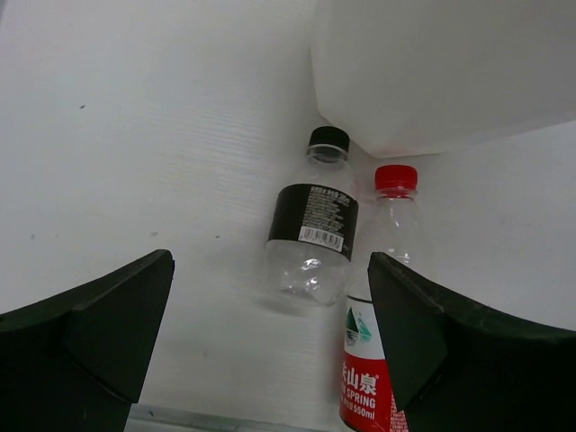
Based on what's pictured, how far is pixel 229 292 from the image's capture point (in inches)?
11.28

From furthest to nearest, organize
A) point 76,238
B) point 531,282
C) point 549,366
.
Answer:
point 531,282 → point 76,238 → point 549,366

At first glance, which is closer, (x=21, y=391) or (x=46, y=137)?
(x=21, y=391)

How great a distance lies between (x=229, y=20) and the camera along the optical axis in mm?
298

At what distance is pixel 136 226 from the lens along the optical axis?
0.28 meters

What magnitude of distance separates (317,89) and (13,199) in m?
0.26

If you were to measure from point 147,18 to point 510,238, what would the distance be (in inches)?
14.44

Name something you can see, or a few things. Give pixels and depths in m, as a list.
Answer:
- red bottle (363,349): 0.243 m
- dark bottle (311,238): 0.228 m

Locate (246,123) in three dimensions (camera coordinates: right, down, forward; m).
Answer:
(-0.029, -0.080, 0.295)

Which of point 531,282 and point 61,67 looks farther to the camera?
point 531,282

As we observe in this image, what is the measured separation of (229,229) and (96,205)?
0.11 meters

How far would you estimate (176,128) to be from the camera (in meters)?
0.29

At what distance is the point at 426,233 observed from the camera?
0.30 meters

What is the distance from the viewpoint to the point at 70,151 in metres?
0.28

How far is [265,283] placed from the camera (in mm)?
290

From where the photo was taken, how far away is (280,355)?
0.29m

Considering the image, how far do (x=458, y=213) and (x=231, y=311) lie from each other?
21.2 centimetres

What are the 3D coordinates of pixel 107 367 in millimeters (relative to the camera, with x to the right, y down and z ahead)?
(-48, 41, 98)
